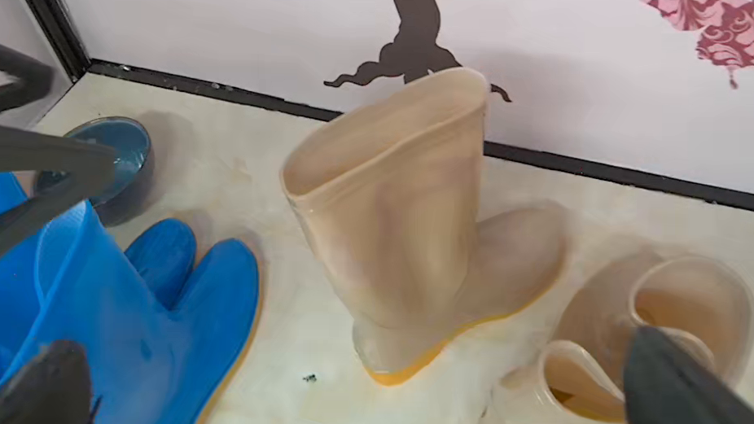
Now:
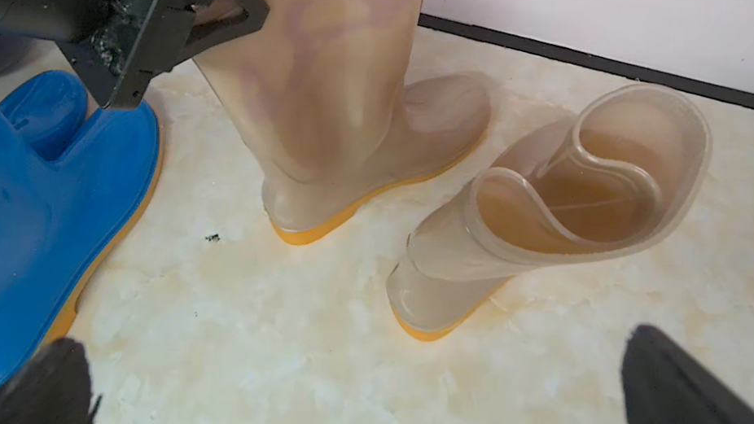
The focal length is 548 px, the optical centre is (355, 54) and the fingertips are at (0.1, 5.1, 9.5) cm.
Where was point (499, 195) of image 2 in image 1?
[563, 371]
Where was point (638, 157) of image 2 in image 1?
[694, 320]
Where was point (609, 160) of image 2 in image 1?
[667, 331]
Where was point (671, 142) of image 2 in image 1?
[723, 307]
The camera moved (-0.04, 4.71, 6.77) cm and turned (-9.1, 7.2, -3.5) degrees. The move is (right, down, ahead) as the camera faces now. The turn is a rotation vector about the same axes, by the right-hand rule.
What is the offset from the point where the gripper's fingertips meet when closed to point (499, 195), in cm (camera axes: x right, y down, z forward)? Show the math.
Match in image 1: (563, 371)
Lens distortion: small, but non-square pixels can throw off triangulation
Depth by eye ≈ 22.7 cm
Right of the camera ≈ 6.0 cm
Down from the camera ≈ 5.5 cm
Offset = (right, down, depth) - fingertips = (6.0, 5.5, 22.7) - (0.1, 5.1, 9.5) = (5.9, 0.4, 13.2) cm
Is that point where the fingertips would close? no
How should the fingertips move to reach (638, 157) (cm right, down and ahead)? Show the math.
Match in image 1: (694, 320)
Lens distortion: small, but non-square pixels can throw off triangulation
Depth by eye ≈ 25.3 cm
Right of the camera ≈ 13.1 cm
Down from the camera ≈ 4.5 cm
Offset = (right, down, depth) - fingertips = (13.1, 4.5, 25.3) - (0.1, 5.1, 9.5) = (13.0, -0.6, 15.8) cm
Is that point where the fingertips would close? no
